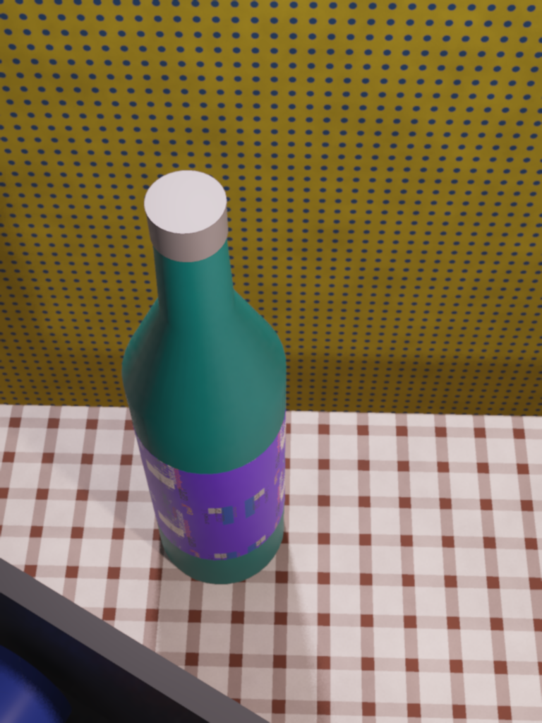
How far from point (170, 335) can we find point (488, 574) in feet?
0.949

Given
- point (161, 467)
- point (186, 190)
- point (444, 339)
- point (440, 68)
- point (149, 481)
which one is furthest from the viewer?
point (444, 339)

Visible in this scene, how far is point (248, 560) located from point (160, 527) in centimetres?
5.4

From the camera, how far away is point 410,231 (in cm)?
97.2

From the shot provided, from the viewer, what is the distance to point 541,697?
1.913 ft

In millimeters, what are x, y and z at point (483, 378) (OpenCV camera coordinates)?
(243, 19, 1191)

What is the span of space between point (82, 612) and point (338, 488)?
24.8 cm

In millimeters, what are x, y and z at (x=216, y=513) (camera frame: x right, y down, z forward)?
(-28, 77, 530)

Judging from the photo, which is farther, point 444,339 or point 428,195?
point 444,339

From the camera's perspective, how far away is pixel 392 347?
3.742 ft

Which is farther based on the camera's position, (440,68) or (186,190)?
(440,68)

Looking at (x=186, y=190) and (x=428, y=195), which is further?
(x=428, y=195)

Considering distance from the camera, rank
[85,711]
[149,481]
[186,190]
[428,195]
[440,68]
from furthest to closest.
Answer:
1. [428,195]
2. [440,68]
3. [85,711]
4. [149,481]
5. [186,190]

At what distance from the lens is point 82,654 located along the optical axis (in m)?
0.451

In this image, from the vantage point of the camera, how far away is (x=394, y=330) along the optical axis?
111.3 cm

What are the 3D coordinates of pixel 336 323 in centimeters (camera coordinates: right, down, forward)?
(7.0, -4.1, 110.4)

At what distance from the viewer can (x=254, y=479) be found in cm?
51.3

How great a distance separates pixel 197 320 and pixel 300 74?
0.446 meters

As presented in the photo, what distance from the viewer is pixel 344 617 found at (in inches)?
23.93

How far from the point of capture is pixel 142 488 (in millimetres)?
652

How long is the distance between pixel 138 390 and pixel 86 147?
0.479m

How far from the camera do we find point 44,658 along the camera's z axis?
1.718ft

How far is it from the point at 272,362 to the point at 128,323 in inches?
26.31
